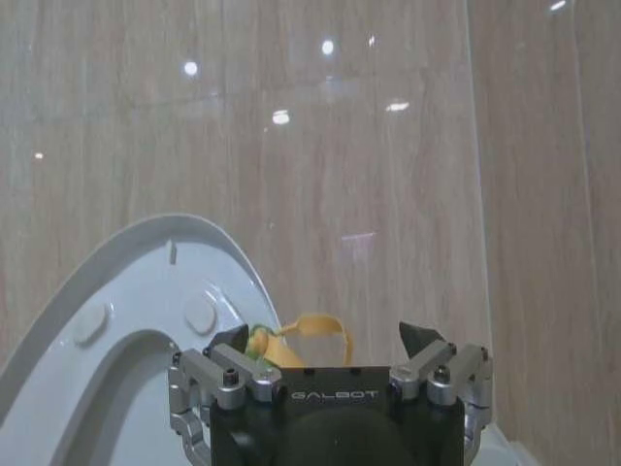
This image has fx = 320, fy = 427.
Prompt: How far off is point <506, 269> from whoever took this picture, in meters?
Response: 0.529

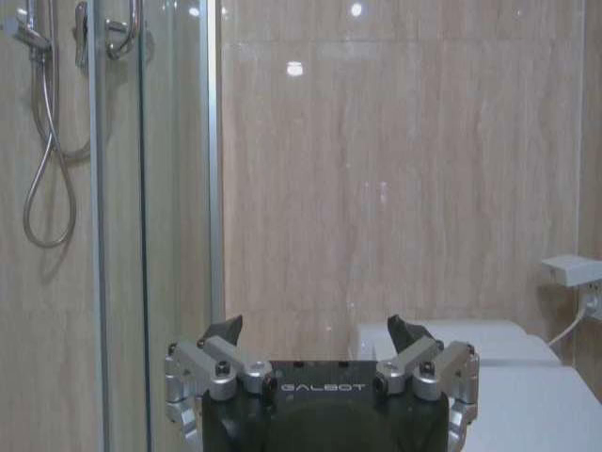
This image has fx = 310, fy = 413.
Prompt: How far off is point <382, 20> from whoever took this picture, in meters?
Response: 0.886

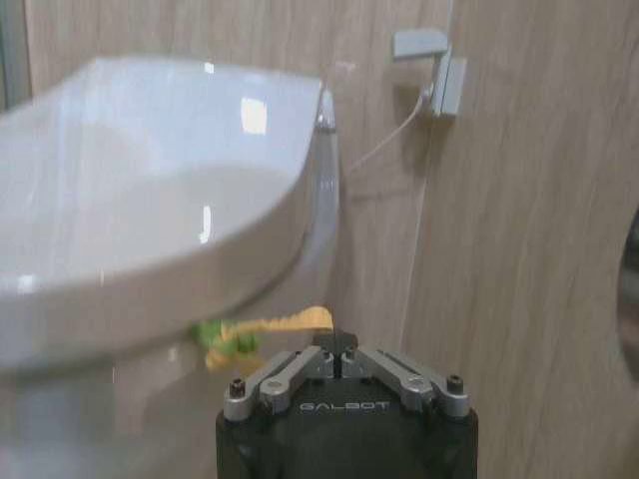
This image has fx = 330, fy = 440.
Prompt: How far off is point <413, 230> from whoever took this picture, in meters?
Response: 0.807

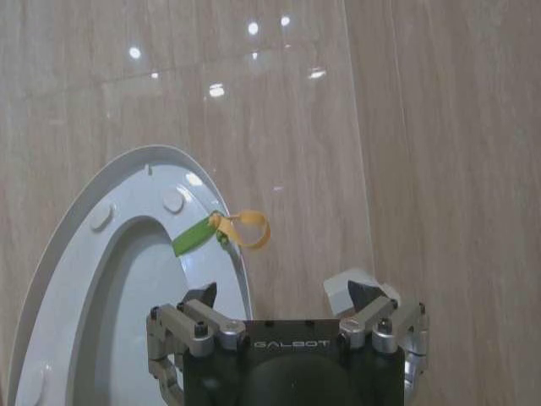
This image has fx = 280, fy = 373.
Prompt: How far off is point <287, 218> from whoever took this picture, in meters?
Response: 0.712

